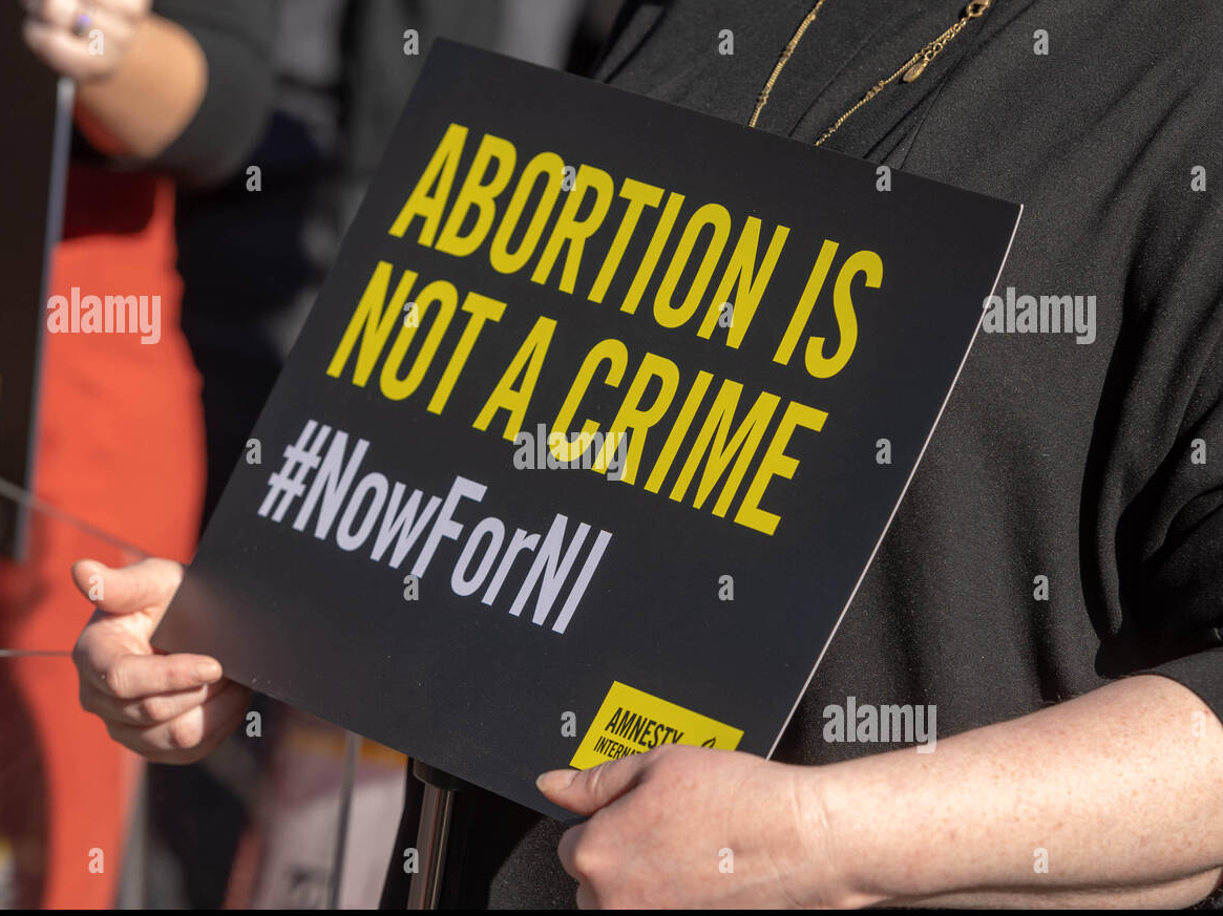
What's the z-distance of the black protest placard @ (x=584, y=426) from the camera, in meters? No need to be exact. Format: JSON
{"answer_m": 0.82}

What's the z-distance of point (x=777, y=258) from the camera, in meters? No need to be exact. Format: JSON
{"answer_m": 0.81}

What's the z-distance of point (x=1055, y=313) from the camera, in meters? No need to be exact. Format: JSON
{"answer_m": 0.81}

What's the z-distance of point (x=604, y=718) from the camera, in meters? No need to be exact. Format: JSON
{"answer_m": 0.79}

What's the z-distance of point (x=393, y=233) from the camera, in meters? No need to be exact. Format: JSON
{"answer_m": 0.88}

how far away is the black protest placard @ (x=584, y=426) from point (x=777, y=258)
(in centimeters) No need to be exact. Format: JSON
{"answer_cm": 11}

